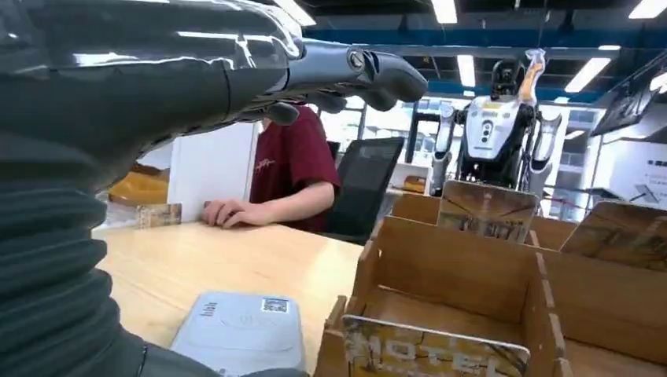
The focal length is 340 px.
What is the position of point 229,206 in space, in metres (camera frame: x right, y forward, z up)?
(-0.189, 0.583, -0.028)

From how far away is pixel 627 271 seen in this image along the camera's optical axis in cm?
18.3

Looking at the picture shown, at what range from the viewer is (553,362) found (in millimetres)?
140

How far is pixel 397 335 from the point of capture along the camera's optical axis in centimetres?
9.8

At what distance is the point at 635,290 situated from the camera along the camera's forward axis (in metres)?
0.183

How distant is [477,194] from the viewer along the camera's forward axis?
0.654ft

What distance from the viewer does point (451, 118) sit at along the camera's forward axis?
7.034ft

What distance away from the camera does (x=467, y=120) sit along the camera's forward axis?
2001mm

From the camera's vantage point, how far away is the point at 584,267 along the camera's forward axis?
0.190 metres

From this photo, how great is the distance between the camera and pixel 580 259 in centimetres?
18.9
